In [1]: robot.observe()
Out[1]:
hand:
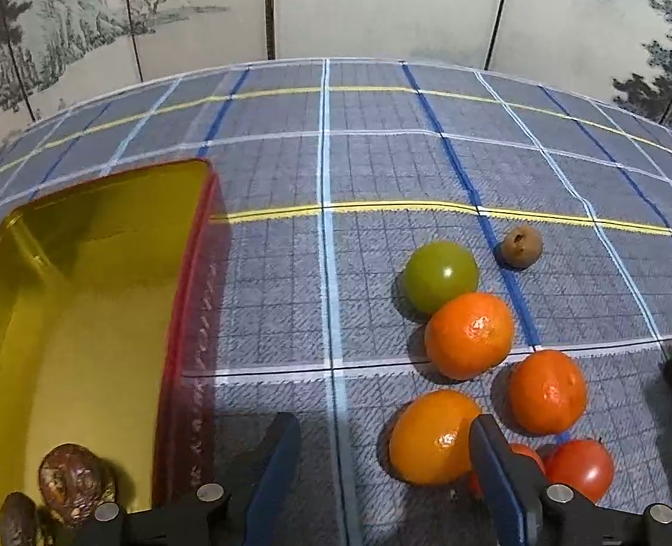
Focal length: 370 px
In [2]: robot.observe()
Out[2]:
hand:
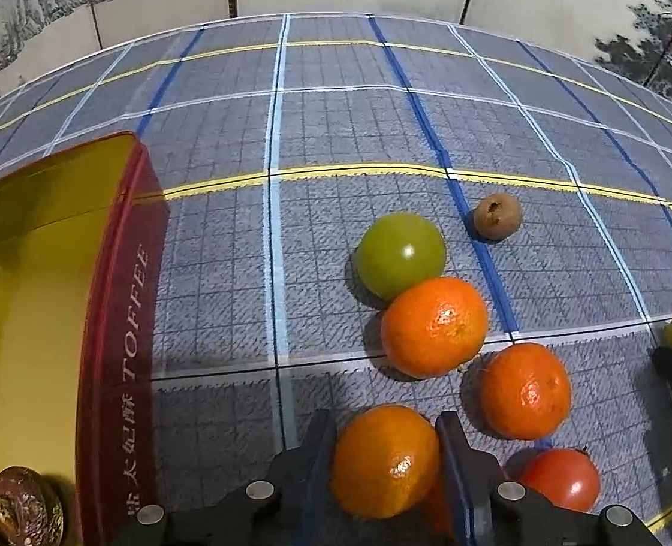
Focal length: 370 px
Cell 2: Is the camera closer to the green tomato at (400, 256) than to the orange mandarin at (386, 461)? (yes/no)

No

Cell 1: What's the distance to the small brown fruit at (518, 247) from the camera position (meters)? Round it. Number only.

0.19

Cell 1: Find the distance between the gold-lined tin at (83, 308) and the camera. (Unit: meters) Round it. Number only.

0.19

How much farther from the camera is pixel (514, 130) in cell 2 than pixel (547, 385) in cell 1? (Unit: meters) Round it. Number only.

0.13

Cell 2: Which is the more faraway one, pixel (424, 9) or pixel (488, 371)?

pixel (424, 9)

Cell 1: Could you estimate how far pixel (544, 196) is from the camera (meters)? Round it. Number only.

0.25

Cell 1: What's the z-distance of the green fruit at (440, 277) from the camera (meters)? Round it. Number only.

0.16

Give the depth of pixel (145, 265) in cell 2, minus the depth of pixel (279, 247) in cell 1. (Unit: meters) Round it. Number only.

-0.07

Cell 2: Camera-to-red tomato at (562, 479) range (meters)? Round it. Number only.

0.09

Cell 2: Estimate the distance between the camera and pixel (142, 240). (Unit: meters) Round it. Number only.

0.15

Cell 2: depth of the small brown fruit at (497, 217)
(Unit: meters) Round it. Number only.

0.17

